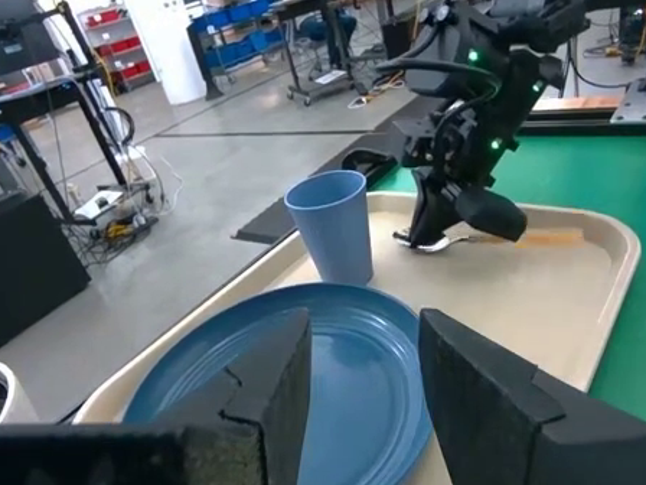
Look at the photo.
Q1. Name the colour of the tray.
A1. Beige

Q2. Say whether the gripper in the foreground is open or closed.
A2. Open

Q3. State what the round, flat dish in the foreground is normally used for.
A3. Serving food

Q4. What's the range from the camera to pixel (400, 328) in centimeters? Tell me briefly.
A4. Somewhere near 38.6 cm.

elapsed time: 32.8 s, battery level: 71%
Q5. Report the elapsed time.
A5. The elapsed time is 32.8 s.

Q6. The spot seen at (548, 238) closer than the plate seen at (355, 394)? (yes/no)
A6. no

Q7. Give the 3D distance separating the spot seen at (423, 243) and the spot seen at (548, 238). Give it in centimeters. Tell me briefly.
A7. 12.9 cm

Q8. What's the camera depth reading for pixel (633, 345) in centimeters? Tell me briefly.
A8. 35.3 cm from the camera.

